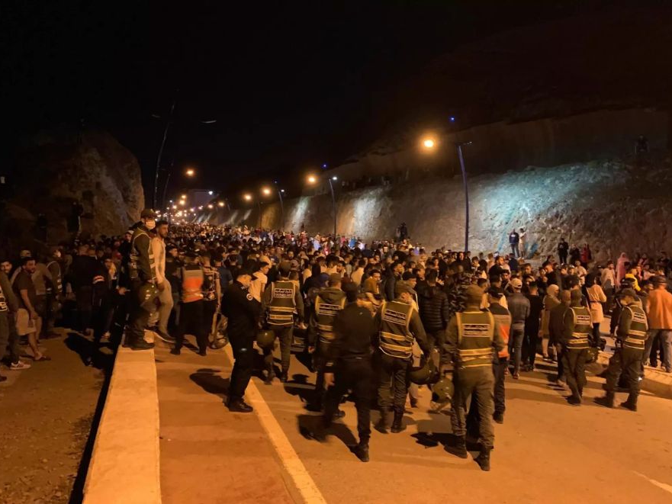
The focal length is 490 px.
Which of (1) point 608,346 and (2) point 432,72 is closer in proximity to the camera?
(1) point 608,346

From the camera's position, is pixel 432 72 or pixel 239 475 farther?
pixel 432 72

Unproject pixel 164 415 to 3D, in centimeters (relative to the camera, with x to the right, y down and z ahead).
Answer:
(-204, 194, 580)

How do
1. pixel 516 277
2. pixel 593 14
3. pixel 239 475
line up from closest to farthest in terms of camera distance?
1. pixel 239 475
2. pixel 516 277
3. pixel 593 14

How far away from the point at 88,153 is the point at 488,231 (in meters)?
28.3

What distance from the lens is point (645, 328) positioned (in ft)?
23.9

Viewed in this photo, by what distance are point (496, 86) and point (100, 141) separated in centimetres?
3463

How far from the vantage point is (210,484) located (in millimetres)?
4254

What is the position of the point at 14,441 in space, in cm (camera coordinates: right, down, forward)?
(-338, 199, 513)

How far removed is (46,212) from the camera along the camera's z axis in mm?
28855

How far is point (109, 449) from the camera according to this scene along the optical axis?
4172 millimetres

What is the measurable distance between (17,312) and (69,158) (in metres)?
29.4

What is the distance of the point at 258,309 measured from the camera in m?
6.04

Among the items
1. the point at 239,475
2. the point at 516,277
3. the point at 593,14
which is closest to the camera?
the point at 239,475

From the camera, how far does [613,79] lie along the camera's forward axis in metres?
33.7

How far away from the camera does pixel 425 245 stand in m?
34.6

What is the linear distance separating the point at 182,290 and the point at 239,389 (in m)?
2.81

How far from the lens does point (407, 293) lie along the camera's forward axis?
5988 millimetres

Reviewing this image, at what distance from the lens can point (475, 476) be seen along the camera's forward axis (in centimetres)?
492

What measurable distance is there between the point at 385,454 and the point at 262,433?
1.38m

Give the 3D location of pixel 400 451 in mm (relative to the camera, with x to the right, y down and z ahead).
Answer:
(709, 2212, 5401)

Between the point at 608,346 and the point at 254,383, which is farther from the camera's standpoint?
the point at 608,346

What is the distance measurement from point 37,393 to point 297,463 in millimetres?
3985
